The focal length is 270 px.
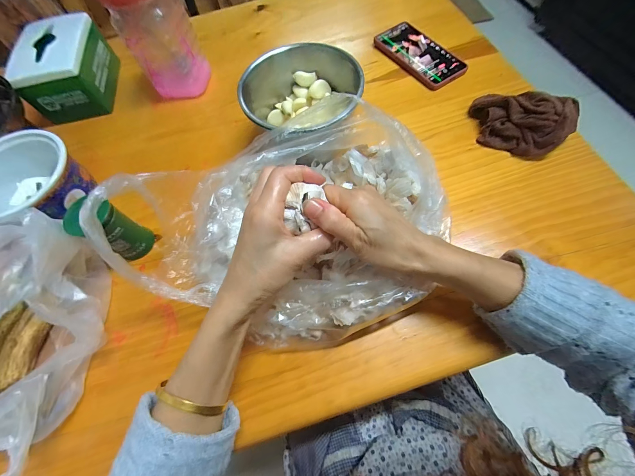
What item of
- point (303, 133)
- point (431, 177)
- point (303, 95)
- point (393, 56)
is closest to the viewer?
point (431, 177)

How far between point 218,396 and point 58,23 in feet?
2.11

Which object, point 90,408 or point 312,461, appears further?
point 312,461

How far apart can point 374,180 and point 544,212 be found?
0.727 ft

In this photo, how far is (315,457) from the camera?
423 mm

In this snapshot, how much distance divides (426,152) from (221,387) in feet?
0.94

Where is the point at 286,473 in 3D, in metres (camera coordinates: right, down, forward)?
(-0.053, 0.407, 0.473)

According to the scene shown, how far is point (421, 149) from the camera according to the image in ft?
0.89

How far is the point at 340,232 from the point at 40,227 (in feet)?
0.92

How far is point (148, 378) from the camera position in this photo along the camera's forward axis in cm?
30.2

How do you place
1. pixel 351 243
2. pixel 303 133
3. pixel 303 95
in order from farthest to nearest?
pixel 303 95, pixel 303 133, pixel 351 243

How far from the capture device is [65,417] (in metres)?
0.28

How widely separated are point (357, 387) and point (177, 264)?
0.23 meters

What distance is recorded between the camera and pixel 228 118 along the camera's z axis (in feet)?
1.50

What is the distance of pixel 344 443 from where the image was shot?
42.6cm

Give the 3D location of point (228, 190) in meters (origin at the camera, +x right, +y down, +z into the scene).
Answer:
(-0.098, -0.052, 0.300)

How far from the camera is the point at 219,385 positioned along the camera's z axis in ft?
0.77

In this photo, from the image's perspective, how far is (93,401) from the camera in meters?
0.29

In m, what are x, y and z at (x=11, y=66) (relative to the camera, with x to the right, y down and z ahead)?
(-0.455, -0.255, 0.408)

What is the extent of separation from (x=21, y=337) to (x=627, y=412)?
22.12 inches

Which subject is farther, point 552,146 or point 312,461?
point 312,461

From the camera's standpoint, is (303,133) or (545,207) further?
(545,207)

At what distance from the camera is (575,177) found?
351mm
